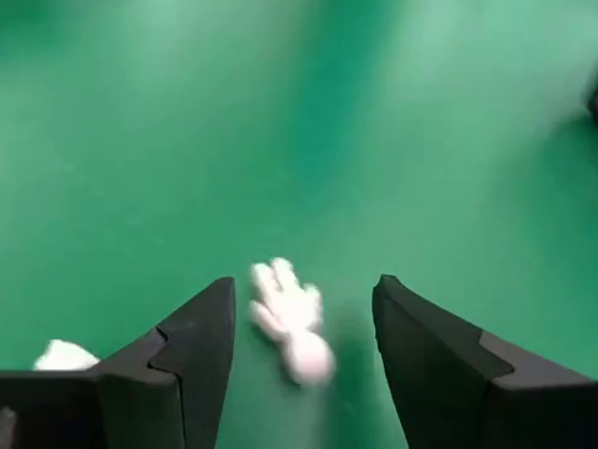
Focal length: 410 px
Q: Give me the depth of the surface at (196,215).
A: 0.142 m
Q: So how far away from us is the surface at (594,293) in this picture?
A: 0.156 m
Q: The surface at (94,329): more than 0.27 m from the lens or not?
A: no
